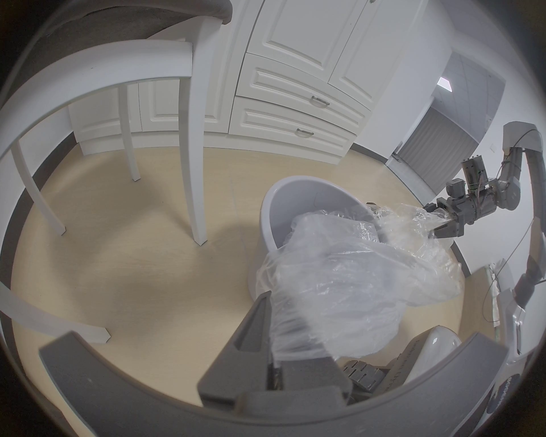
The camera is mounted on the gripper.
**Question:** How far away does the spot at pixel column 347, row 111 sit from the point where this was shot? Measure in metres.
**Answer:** Approximately 0.657 metres.

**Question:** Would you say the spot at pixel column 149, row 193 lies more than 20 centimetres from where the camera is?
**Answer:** Yes

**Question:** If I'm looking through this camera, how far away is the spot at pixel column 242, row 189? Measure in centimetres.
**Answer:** The camera is 53.6 centimetres from the spot at pixel column 242, row 189.

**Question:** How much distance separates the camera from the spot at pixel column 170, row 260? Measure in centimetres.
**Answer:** It's about 30.5 centimetres away.

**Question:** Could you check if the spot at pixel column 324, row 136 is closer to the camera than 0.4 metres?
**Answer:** No

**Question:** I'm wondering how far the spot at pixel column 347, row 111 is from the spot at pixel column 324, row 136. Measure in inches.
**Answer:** It comes to 7.9 inches.

